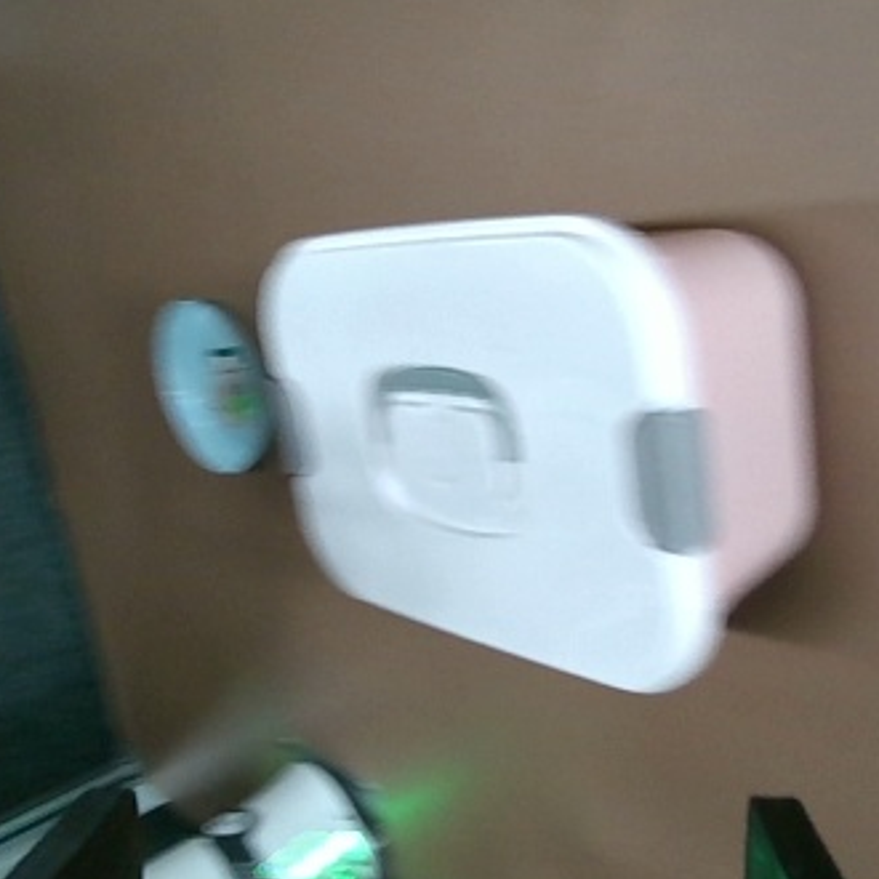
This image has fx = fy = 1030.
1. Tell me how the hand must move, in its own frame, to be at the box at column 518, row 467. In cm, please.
Right 1.2cm, up 0.7cm, forward 35.6cm.
